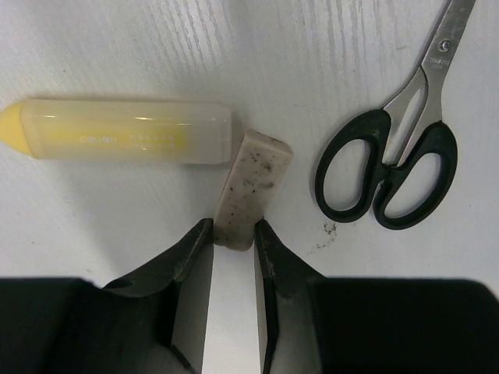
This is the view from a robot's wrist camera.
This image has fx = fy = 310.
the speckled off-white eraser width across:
0.8 inches
